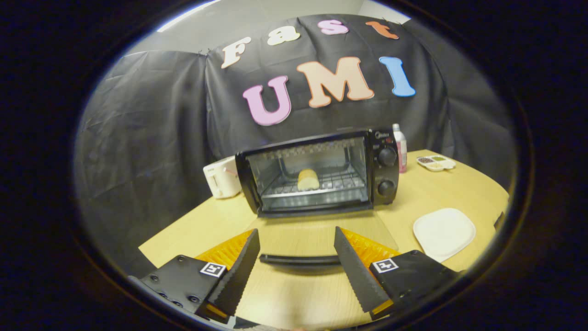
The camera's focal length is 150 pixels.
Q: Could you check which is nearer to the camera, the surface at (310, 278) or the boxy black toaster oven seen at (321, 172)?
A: the surface at (310, 278)
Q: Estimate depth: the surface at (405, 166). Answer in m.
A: 0.452 m
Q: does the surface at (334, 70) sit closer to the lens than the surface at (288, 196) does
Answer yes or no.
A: no
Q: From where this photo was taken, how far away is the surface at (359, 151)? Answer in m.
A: 0.324 m
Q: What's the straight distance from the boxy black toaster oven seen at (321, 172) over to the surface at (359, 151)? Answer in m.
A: 0.189 m
